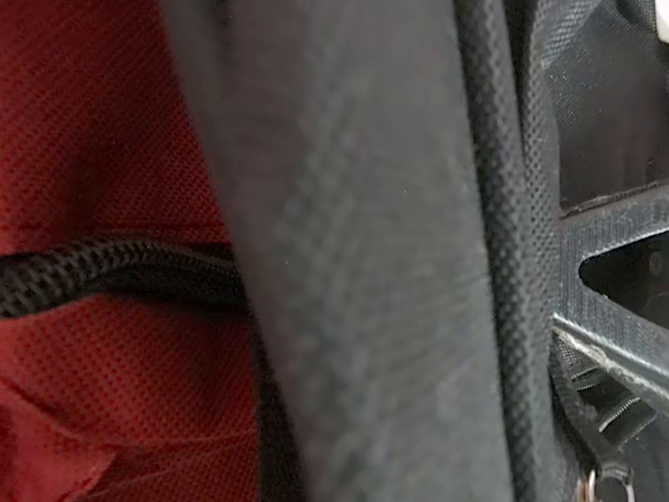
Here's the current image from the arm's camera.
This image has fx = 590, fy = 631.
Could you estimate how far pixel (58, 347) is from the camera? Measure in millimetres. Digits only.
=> 94
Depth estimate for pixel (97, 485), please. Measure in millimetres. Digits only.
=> 102
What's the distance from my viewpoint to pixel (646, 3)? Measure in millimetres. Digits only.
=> 155
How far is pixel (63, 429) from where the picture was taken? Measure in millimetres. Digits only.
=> 93
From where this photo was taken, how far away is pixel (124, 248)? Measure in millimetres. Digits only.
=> 96
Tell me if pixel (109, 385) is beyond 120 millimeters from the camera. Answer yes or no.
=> No.
